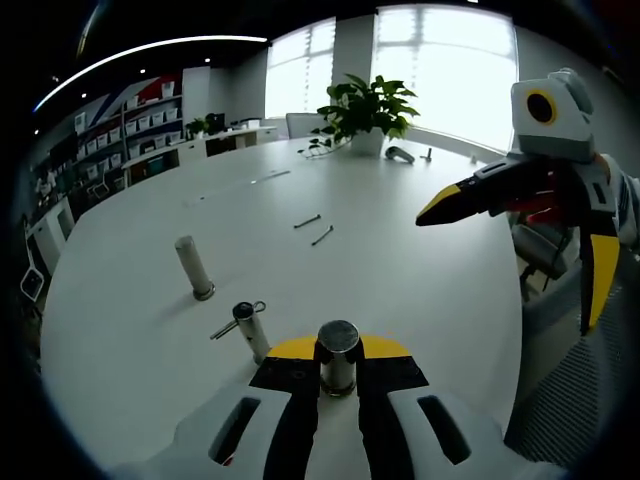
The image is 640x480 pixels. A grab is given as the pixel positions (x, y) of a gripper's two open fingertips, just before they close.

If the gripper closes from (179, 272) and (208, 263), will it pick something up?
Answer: Yes

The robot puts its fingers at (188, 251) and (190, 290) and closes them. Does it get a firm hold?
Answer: Yes

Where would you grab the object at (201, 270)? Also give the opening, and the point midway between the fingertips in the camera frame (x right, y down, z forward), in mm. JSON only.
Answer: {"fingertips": [[173, 261], [217, 273]], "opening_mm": 64, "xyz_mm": [-136, 21, 172]}

